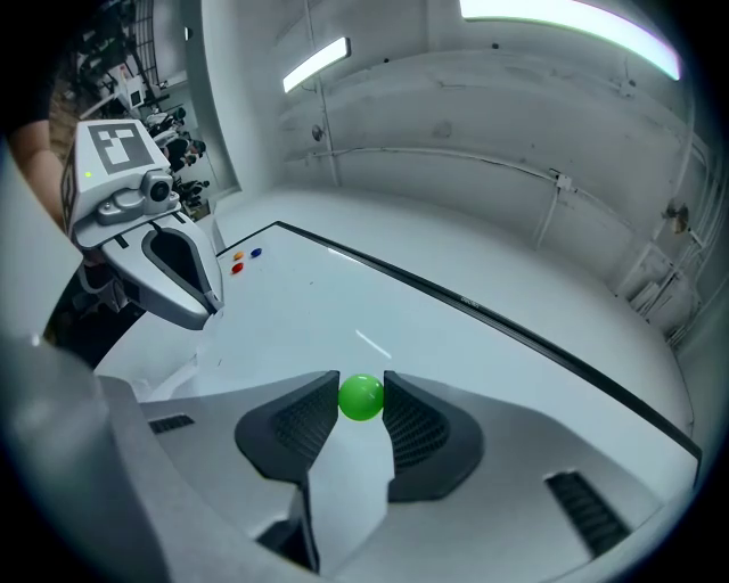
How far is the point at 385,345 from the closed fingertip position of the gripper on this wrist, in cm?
6.5

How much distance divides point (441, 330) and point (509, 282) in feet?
2.912

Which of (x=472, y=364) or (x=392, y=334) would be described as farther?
(x=392, y=334)

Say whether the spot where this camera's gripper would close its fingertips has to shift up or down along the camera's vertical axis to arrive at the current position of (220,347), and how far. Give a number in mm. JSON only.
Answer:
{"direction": "down", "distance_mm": 24}

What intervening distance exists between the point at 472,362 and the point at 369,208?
5.098 feet

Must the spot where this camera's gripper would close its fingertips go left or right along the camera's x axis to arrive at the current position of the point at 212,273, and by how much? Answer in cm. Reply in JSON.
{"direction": "left", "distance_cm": 11.7}

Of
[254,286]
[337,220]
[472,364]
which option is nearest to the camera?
[472,364]

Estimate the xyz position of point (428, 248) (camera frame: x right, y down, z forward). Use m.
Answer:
(0.383, -0.250, 0.980)

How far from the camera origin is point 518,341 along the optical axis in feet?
0.453

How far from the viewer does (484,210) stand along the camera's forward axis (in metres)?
1.140

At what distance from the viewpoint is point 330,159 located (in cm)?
185.6

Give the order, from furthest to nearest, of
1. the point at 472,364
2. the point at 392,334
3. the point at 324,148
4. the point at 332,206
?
the point at 324,148, the point at 332,206, the point at 392,334, the point at 472,364

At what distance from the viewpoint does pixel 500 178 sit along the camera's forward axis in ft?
2.999

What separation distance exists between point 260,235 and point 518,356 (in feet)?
2.018

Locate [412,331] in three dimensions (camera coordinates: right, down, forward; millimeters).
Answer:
(49, 43, 171)

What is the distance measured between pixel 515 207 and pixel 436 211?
2.050 feet

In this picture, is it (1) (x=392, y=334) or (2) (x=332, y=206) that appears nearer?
(1) (x=392, y=334)

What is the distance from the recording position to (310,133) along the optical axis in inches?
76.16

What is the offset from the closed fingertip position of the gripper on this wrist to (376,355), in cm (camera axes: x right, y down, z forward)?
(1.8, 1.0, 5.3)

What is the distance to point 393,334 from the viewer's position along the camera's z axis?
173mm

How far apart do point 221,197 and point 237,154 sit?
0.869m

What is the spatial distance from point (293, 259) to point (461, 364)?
0.315 meters

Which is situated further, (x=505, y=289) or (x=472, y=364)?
(x=505, y=289)

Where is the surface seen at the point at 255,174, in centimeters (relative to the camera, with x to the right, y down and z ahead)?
(-200.7, -212.9, 249.6)

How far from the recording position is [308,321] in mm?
201

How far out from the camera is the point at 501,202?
1.007m

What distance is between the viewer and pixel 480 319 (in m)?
0.165
